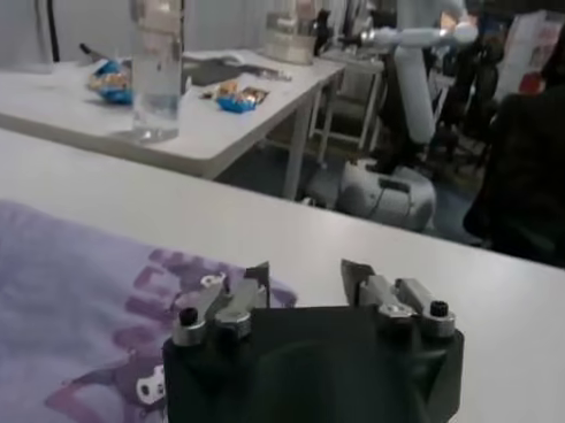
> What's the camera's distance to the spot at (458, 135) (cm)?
335.7cm
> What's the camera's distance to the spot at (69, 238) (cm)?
33.9cm
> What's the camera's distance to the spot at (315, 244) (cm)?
39.9cm
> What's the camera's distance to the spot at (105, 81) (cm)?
84.0cm
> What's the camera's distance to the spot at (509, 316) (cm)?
33.7cm
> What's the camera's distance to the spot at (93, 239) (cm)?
34.4cm
